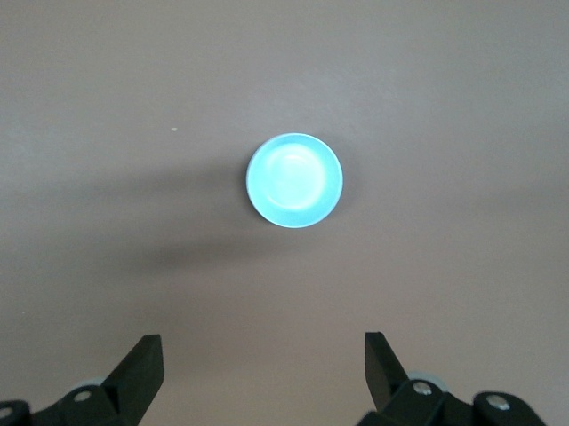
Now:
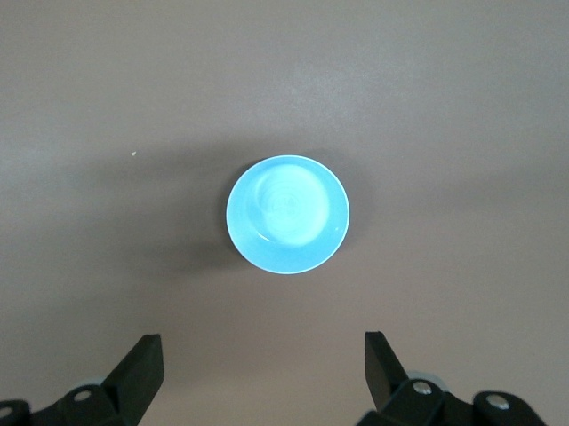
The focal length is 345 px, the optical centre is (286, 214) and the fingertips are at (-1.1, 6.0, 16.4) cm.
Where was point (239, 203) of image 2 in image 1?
[255, 173]
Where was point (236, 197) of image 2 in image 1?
[254, 167]
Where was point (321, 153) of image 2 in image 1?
[321, 137]
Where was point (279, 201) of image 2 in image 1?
[286, 173]
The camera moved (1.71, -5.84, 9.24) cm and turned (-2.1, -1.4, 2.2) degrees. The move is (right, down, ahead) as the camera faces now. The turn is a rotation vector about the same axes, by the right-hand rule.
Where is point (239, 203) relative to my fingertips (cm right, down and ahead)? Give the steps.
In image 1: (255, 173)
Lens distortion: small
Corrected for the turn = (255, 173) rotated by (2.1, 1.4, -2.2) degrees = (262, 161)
Disparity in y = 161 - 203 = -42 px
Pixels from centre = 161 - 214 = -53 px
Depth = (focal length · move down - pixels from centre · move ahead) / disparity = (345 · (-5.84) - (-53) · 9.24) / (-42) = (-2014.8 - (-489.72)) / (-42) = -1525.08 / (-42) = 36.3 cm
Right of the camera = (x - centre x) · depth / focal length = (239 - 286) · 36.3 / 345 = -4.9 cm
Down from the camera = (y - centre y) · depth / focal length = (203 - 214) · 36.3 / 345 = -1.2 cm
Offset = (right, down, depth) - fingertips = (-4.9, -1.2, 36.3) - (-1.1, 6.0, 16.4) = (-3.8, -7.2, 19.9) cm
Between the fingers? no
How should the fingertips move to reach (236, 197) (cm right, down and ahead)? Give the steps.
In image 1: (254, 167)
Lens distortion: small
Corrected for the turn = (254, 167) rotated by (2.1, 1.4, -2.2) degrees = (260, 155)
Disparity in y = 155 - 197 = -42 px
Pixels from centre = 155 - 214 = -59 px
Depth = (focal length · move down - pixels from centre · move ahead) / disparity = (345 · (-5.84) - (-59) · 9.24) / (-42) = (-2014.8 - (-545.16)) / (-42) = -1469.64 / (-42) = 35.0 cm
Right of the camera = (x - centre x) · depth / focal length = (236 - 286) · 35.0 / 345 = -5.1 cm
Down from the camera = (y - centre y) · depth / focal length = (197 - 214) · 35.0 / 345 = -1.7 cm
Offset = (right, down, depth) - fingertips = (-5.1, -1.7, 35.0) - (-1.1, 6.0, 16.4) = (-4.0, -7.7, 18.6) cm
Between the fingers? no
